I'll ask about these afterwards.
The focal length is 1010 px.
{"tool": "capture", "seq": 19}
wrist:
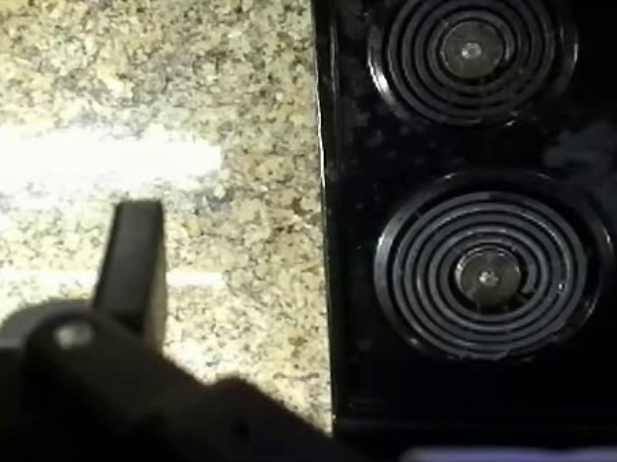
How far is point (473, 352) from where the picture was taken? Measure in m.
1.079
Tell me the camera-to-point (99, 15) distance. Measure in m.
0.993
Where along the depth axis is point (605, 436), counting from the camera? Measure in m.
1.100
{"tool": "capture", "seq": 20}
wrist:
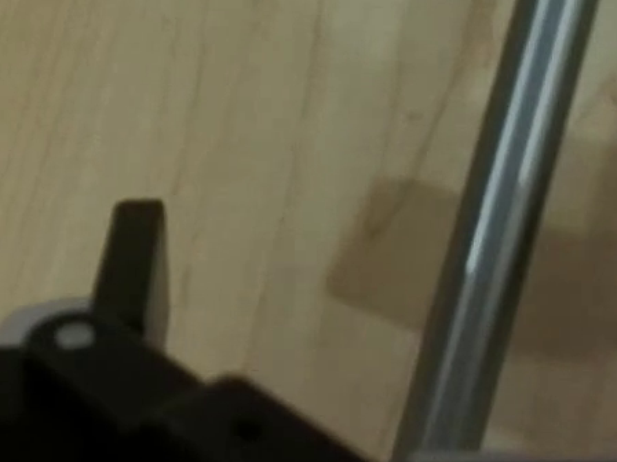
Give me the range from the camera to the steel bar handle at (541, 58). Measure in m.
0.151
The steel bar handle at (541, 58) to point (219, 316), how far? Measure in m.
0.077
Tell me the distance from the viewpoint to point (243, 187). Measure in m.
0.191
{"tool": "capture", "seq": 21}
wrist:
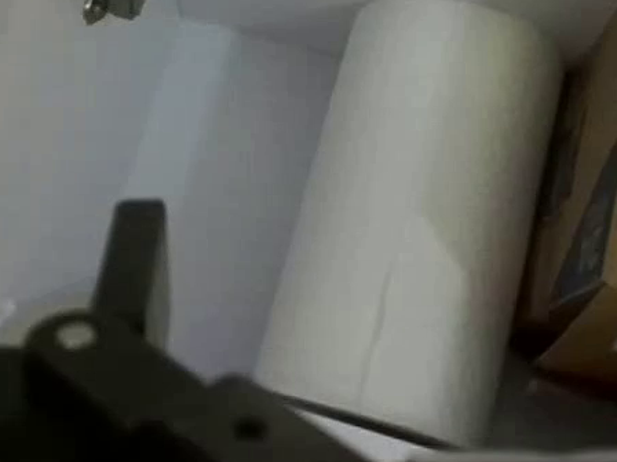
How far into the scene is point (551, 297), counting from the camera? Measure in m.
0.625
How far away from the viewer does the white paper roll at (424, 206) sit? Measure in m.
0.665
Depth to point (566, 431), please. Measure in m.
0.723
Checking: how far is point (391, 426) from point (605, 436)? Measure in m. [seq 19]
0.222
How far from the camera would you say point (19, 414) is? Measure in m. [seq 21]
0.111
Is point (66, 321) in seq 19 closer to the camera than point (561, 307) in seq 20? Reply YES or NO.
YES.
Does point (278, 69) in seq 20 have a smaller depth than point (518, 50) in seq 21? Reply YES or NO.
YES.
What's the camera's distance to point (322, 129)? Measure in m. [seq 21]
0.729
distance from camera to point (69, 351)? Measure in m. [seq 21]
0.112
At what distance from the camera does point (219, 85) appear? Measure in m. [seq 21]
0.806
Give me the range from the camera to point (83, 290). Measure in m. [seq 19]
1.165
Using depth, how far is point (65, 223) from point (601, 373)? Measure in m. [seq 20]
0.104
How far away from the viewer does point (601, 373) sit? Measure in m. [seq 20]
0.173
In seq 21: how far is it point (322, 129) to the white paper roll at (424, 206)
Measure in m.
0.108
